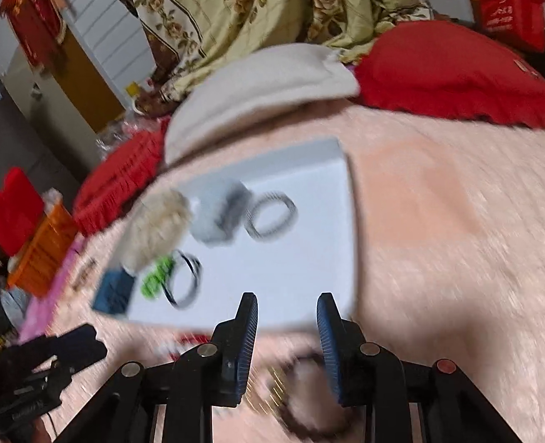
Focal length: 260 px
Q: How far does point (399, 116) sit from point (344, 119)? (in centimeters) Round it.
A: 8 cm
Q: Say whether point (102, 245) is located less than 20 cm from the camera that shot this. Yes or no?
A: no
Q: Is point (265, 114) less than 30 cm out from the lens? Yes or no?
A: no
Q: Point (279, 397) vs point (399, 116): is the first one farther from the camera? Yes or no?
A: no
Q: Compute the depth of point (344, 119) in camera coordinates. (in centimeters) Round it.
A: 34 cm
